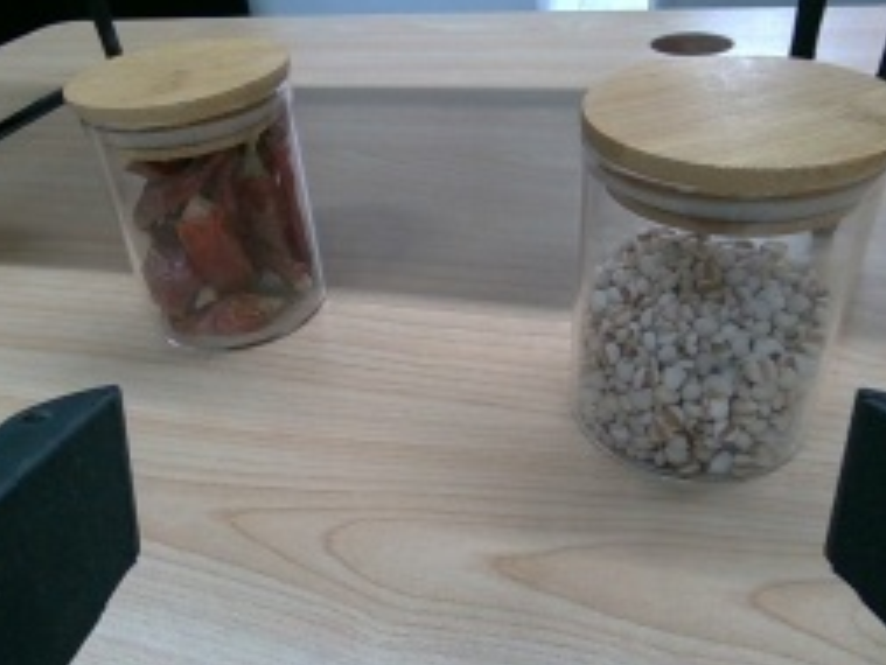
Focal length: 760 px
check: width of the grain jar < 3 centimetres? (Y/N) -> N.
How long is the grain jar from one end to the other? Reply in plain English. -> Approximately 10.5 centimetres.
I want to know how far the grain jar is from the camera. Reply in plain English. -> Around 16.8 centimetres.
